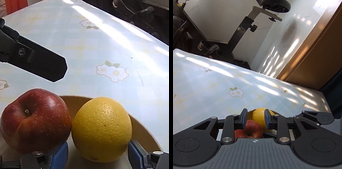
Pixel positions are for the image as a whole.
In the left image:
Let's figure out how wide the large yellow dimpled citrus at (102, 129) is.

About 4.9 centimeters

Give the depth of the large yellow dimpled citrus at (102, 129) relative to the camera.

About 13.9 centimeters

